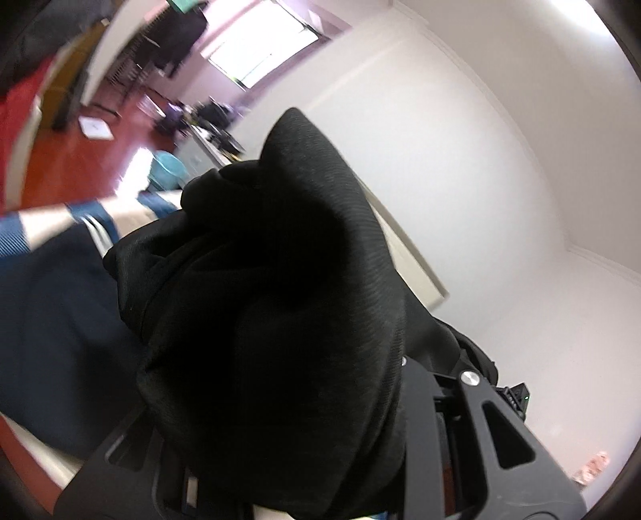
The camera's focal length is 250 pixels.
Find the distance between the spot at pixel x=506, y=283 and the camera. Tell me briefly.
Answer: Somewhere near 1.89 metres.
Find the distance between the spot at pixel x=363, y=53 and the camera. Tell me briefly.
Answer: Somewhere near 1.54 metres.
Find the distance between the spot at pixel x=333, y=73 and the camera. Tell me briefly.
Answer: Somewhere near 1.62 metres.
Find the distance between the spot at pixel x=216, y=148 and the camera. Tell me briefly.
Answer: Somewhere near 1.58 metres.
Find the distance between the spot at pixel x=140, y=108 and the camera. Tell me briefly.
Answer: Somewhere near 1.76 metres.
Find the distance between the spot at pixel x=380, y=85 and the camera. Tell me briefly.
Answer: Somewhere near 1.64 metres.
